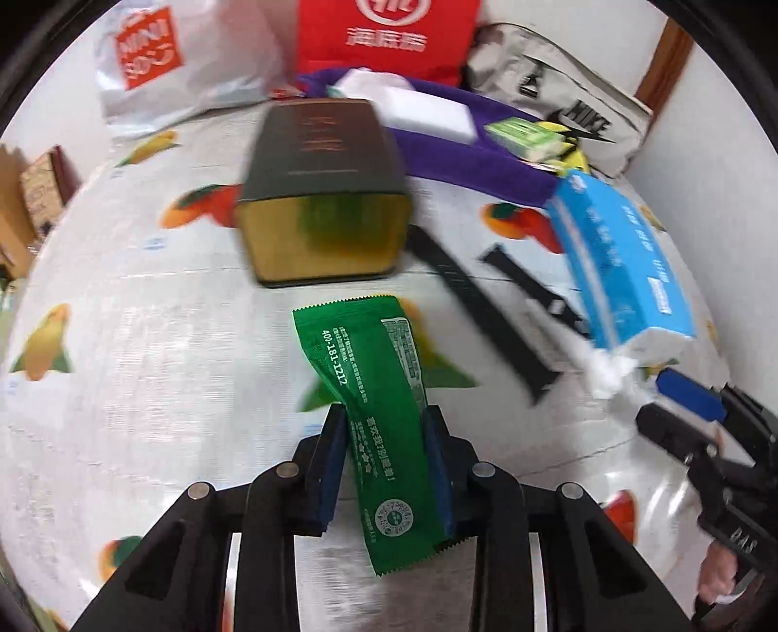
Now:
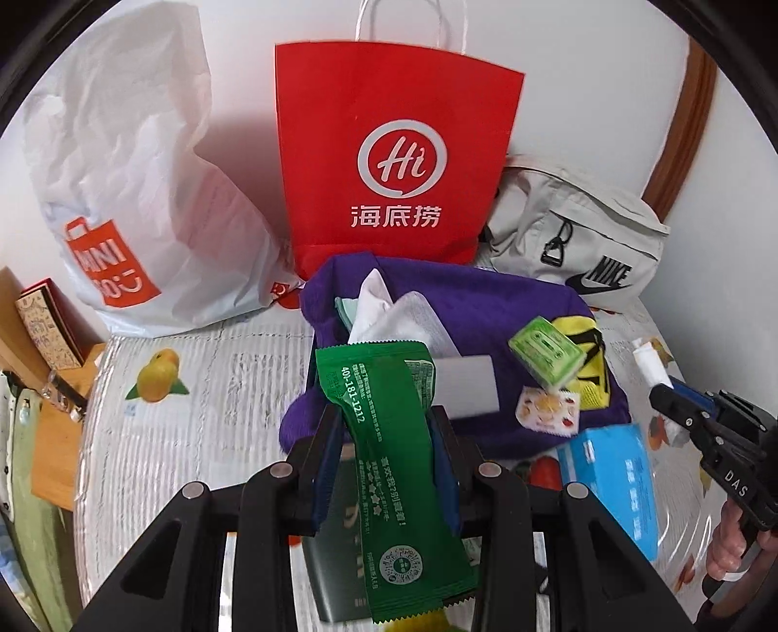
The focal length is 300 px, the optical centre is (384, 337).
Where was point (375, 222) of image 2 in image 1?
[368, 42]
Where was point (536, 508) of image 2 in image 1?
on the gripper
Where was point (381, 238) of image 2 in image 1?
[374, 56]
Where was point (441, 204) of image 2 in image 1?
[426, 33]
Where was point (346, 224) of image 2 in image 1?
[344, 42]
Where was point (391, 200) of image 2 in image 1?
[383, 26]
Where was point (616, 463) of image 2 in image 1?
[611, 200]
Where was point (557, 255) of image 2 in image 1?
[532, 88]
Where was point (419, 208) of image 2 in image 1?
[407, 34]
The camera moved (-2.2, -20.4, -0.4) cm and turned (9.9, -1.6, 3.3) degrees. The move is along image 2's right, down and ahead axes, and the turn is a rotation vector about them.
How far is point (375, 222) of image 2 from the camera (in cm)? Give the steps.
Same point in image 1: (368, 42)
Lens distortion: too large to triangulate
Depth by eye ≈ 30.3 cm
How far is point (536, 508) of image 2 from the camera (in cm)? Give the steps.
Same point in image 1: it moves with the camera, so can't triangulate
Depth by eye ≈ 6.5 cm
